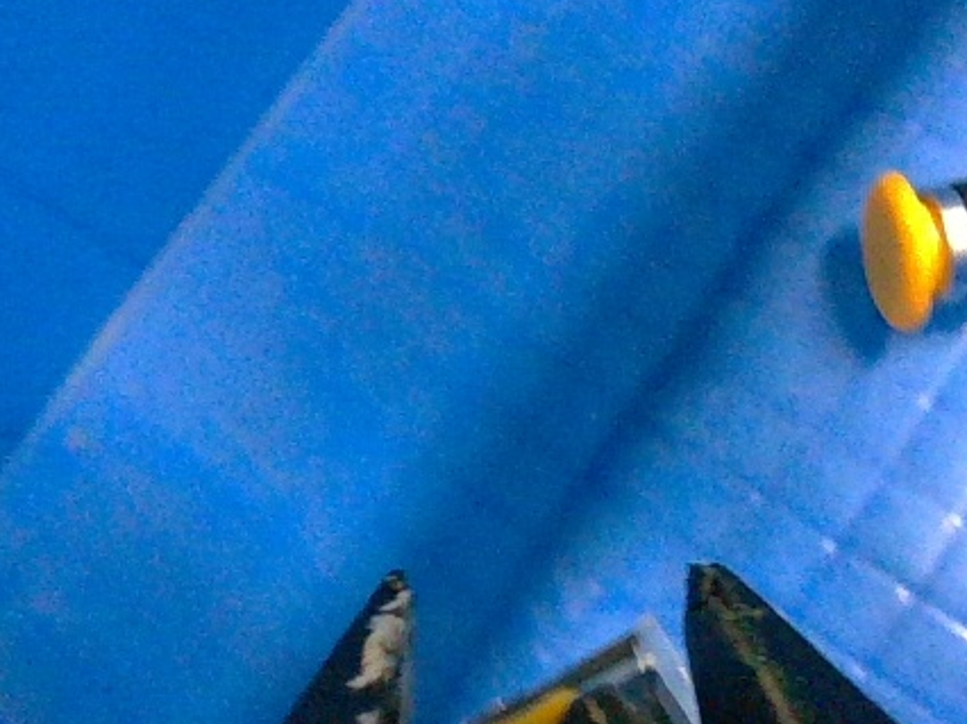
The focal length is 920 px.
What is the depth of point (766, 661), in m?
0.080
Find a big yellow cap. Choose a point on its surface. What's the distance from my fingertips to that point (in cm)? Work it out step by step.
Where the fingertips would meet: pixel (558, 606), depth ≈ 10.0 cm
Big yellow cap: pixel (904, 248), depth ≈ 21.1 cm
Ahead = object depth - fingertip depth = 21.1 - 10.0 = 11.1 cm
Right of the fingertips ≈ 9.0 cm
Down from the fingertips ≈ -5.8 cm
Total distance = √(ahead² + right² + down²) = √(11.1² + 9.0² + (-5.8)²) = 15.4 cm
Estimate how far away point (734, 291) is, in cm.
25.2
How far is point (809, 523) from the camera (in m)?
0.232
